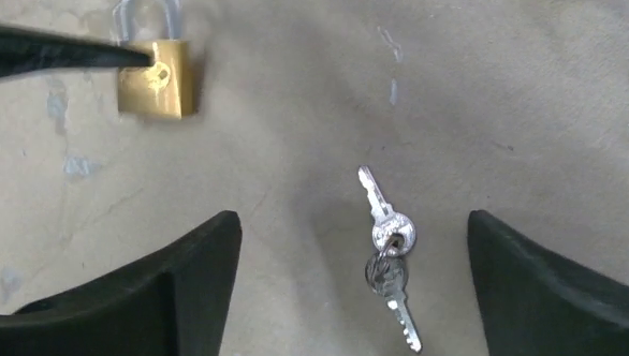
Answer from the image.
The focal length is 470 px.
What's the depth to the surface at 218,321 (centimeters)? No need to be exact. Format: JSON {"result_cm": 14}
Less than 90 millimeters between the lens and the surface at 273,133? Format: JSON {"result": false}
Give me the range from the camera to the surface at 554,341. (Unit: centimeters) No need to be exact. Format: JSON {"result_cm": 9}
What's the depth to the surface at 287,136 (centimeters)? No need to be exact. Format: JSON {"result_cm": 19}
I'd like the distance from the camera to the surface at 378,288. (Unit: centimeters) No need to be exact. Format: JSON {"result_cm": 16}
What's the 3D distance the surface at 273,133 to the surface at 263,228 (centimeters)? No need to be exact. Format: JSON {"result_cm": 4}
